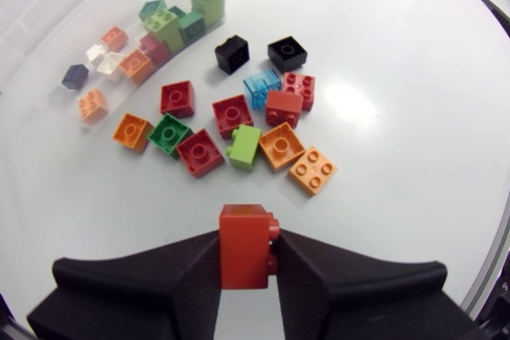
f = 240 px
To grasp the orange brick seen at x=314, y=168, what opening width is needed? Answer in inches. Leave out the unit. 1.2
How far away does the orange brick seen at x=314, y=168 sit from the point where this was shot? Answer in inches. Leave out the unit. 7.8
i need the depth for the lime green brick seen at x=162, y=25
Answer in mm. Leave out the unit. 203
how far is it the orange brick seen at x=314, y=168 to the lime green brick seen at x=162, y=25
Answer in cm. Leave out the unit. 21.0
